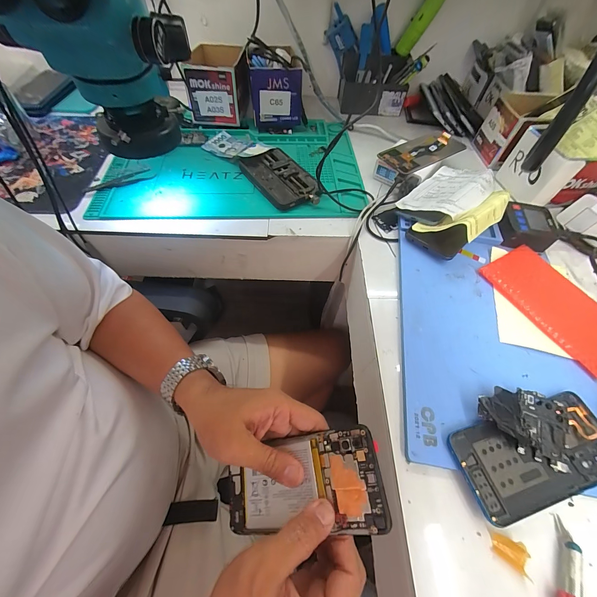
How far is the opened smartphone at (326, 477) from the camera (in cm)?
24.7
